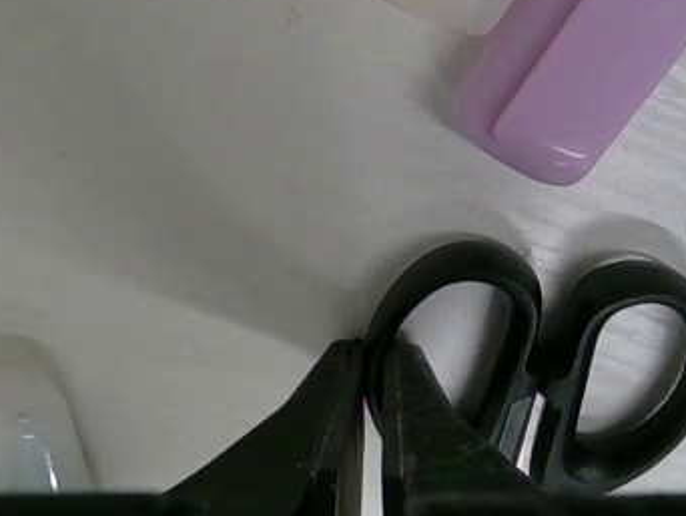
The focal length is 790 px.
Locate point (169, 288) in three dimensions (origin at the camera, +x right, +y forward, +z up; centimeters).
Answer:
(-3.1, 14.2, -0.5)

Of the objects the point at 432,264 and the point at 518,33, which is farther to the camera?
the point at 432,264

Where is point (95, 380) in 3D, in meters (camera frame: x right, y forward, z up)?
(-0.048, 0.156, -0.024)

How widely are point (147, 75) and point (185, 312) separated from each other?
44 millimetres

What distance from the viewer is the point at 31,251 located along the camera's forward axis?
140 millimetres

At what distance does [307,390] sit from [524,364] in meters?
0.045

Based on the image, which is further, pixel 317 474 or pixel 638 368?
pixel 638 368

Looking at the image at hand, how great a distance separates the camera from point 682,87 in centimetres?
11.5

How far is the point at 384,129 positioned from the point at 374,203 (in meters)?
0.013

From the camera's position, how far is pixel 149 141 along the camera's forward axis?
0.416 ft

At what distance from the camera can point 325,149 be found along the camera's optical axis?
0.126 m

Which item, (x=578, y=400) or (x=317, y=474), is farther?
(x=578, y=400)

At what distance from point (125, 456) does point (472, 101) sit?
0.348ft

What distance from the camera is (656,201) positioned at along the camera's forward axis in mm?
126

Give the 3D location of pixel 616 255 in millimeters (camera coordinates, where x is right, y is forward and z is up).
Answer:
(47, 132, 0)

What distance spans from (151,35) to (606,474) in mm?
117

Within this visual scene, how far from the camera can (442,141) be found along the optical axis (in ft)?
0.404

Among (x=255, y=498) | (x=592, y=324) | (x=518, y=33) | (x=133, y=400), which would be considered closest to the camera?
(x=255, y=498)

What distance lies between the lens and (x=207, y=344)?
0.488ft

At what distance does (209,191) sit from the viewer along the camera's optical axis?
13.1 centimetres

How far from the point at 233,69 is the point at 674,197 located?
0.073 meters

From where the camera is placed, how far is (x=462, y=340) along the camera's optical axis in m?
0.142

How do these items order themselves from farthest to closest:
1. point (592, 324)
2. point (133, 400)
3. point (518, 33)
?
point (133, 400) → point (592, 324) → point (518, 33)
